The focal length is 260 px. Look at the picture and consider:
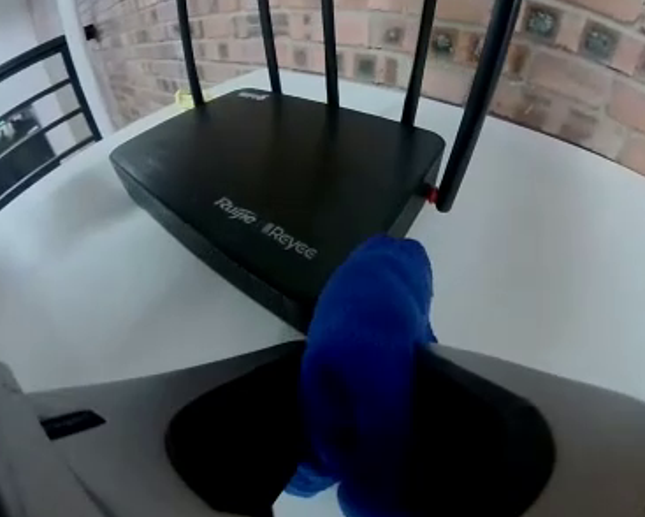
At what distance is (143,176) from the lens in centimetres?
17.7

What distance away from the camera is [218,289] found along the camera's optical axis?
0.569 ft

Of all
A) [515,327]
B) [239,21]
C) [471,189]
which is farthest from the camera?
[239,21]

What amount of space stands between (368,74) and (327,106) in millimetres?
236

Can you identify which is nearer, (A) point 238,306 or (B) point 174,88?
(A) point 238,306

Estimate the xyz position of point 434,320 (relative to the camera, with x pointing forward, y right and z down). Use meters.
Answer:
(0.148, 0.065, 0.038)

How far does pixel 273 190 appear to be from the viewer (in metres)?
0.15

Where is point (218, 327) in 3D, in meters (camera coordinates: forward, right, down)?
(0.158, -0.062, 0.042)

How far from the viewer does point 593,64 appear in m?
0.17

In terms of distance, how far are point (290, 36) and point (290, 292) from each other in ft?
1.74

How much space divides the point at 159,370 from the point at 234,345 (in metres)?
0.05

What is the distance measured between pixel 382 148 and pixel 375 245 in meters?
0.10

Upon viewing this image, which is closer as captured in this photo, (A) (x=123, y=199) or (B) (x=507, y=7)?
(B) (x=507, y=7)

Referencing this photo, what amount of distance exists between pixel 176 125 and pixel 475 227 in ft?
0.94

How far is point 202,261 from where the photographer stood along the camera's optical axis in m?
0.18

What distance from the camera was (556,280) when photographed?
0.493ft

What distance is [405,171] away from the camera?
15.8 centimetres

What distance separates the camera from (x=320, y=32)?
0.37 meters

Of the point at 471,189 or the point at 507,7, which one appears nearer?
the point at 507,7

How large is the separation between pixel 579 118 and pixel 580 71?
68 mm

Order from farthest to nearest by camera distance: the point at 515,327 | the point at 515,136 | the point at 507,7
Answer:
the point at 515,136 → the point at 515,327 → the point at 507,7

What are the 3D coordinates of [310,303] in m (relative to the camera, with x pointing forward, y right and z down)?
(0.112, -0.005, 0.019)

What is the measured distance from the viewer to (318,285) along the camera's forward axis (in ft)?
0.38
